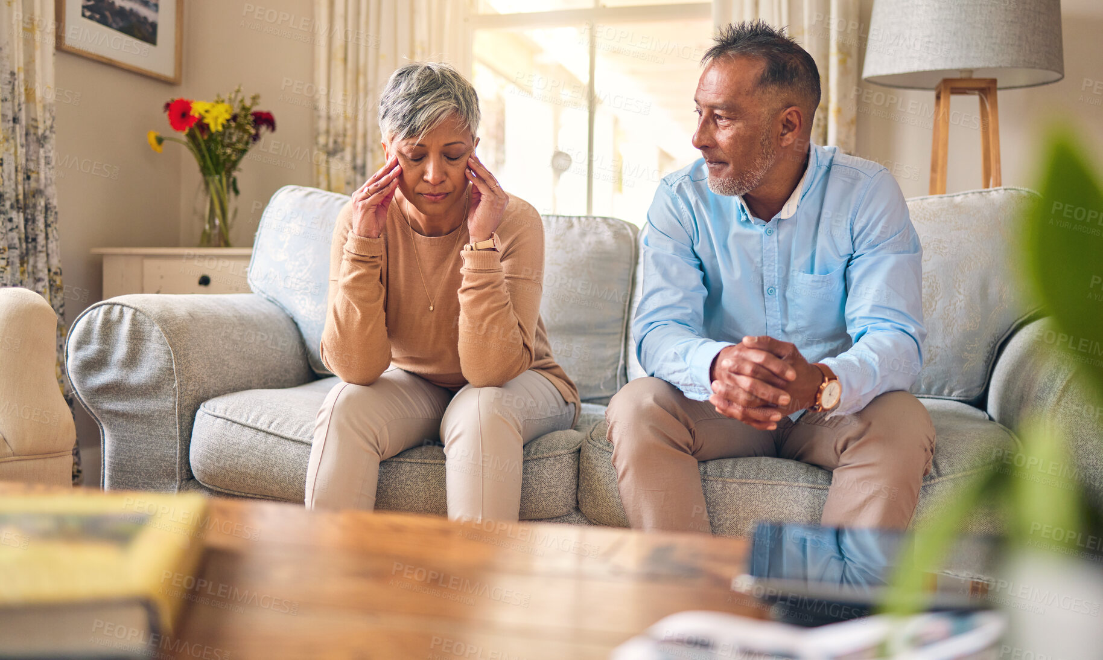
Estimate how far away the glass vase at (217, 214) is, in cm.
309.2
